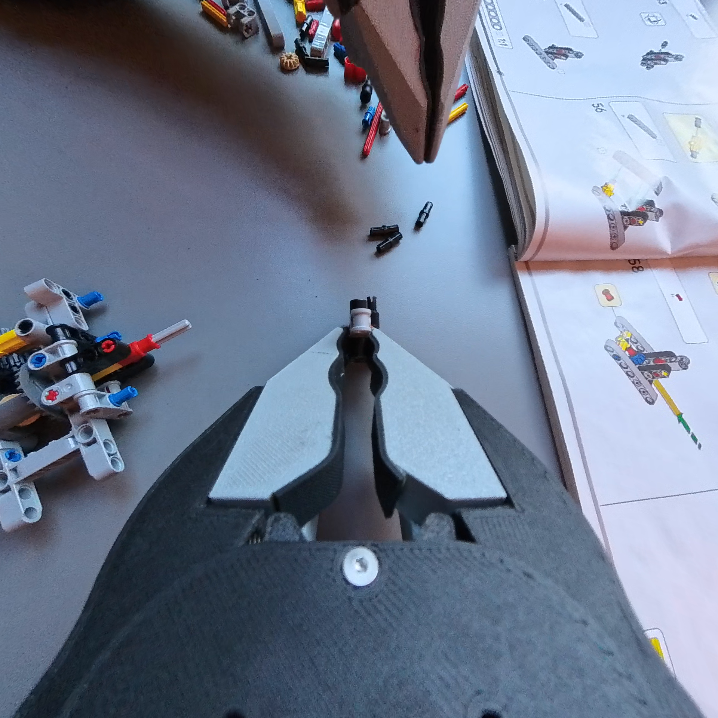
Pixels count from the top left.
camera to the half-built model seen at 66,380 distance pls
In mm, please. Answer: 115 mm
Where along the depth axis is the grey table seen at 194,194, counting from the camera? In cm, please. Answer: 17.1 cm
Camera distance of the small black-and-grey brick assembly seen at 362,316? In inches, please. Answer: 4.7 in
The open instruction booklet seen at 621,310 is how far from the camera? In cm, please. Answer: 16.9 cm
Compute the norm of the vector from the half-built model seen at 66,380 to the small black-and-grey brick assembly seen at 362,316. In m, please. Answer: 0.116 m
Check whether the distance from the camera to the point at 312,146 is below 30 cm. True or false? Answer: True
